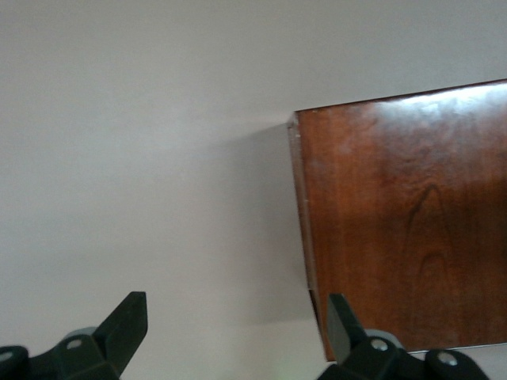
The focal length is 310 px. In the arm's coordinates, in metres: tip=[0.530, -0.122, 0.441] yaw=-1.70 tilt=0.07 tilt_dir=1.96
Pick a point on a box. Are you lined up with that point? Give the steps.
Box: at (411, 214)
Where the gripper would land: (264, 197)
Offset right in the picture: about 0.193 m
Offset up in the picture: about 0.005 m (measured parallel to the ground, though from here the point appears below the landing spot)
Picture right, in the arm's axes = (cos(yaw), sin(yaw)) = (cos(-1.70), sin(-1.70)) = (-0.129, -0.992)
Picture up, in the arm's axes = (-sin(yaw), cos(yaw)) = (0.992, -0.129)
Move = offset right * picture right + offset up * picture up = 0.193 * (-0.129, -0.992) + 0.005 * (0.992, -0.129) = (-0.020, -0.192) m
Goal = tip + move = (0.530, -0.122) + (-0.020, -0.192) = (0.510, -0.314) m
Distance to move = sqrt((-0.020)^2 + (-0.192)^2) = 0.193 m
Lined up (within 0.02 m)? 0.193 >= 0.02, so no
